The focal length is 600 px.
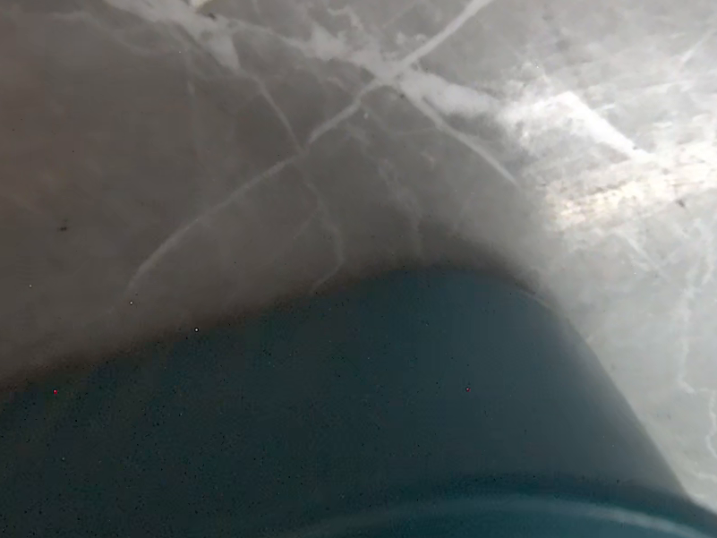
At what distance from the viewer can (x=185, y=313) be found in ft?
0.42

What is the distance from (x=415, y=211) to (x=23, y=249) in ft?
0.25

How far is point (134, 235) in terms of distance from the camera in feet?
0.40

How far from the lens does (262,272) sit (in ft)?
0.41

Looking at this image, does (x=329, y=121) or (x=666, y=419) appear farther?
(x=666, y=419)

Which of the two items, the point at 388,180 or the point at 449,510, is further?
the point at 388,180

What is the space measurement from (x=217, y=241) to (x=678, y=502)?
0.09 meters

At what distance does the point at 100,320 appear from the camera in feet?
0.43

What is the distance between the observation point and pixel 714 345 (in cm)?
13.1

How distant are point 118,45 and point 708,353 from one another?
0.14 metres

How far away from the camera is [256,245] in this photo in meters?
0.12

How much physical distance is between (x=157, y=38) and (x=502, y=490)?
86 mm

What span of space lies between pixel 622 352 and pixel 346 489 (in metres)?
0.09

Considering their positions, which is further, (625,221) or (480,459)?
(625,221)

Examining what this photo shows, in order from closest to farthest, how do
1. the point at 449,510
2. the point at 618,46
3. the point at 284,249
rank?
the point at 449,510 → the point at 618,46 → the point at 284,249

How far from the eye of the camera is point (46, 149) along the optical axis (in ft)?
0.37

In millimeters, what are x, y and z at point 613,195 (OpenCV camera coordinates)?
(51, -14, 115)

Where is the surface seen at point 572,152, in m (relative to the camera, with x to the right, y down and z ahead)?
(0.041, -0.021, 0.111)

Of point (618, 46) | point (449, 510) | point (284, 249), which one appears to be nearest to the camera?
point (449, 510)

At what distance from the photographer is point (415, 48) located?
103 millimetres

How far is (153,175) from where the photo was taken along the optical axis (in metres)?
0.12

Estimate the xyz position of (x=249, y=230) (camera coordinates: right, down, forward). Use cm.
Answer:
(-2.1, -0.8, 12.0)
